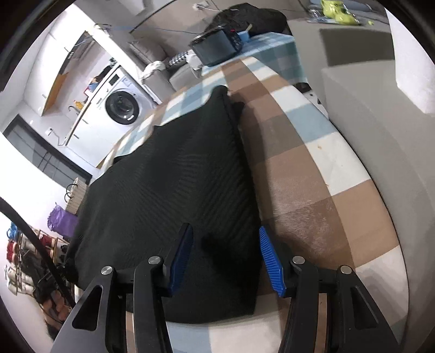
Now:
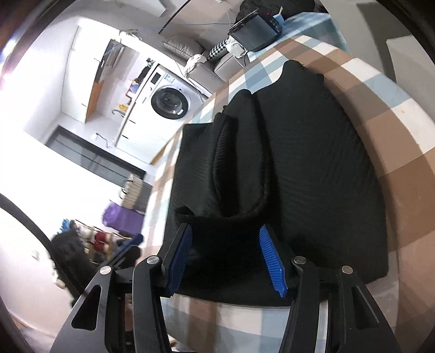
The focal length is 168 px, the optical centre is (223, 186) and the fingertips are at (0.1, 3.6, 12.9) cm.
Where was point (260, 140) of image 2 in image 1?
[165, 170]
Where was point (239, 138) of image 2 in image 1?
[151, 166]
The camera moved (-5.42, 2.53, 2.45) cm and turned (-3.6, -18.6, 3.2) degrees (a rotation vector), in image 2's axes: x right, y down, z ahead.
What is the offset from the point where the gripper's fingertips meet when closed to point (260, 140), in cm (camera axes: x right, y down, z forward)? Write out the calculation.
Same point in image 1: (165, 170)
Lens distortion: too large to triangulate
Depth by eye ≈ 20.2 cm
Right of the camera ≈ 4.7 cm
Down from the camera ≈ -5.7 cm
From the fingertips = (right, down, depth) - fingertips = (4.7, -5.7, 20.2) - (0.1, 3.6, 12.9) = (4.6, -9.3, 7.3) cm
Between the fingers? no
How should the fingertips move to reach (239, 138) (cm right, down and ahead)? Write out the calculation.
Same point in image 1: (151, 166)
Lens distortion: too large to triangulate
Depth by eye ≈ 23.5 cm
Right of the camera = (x - centre x) × depth / focal length = (239 - 223) × 23.5 / 168 = 2.2 cm
Down from the camera = (y - centre y) × depth / focal length = (138 - 186) × 23.5 / 168 = -6.7 cm
From the fingertips = (right, down, depth) - fingertips = (2.2, -6.7, 23.5) - (0.1, 3.6, 12.9) = (2.1, -10.3, 10.6) cm
Between the fingers? no
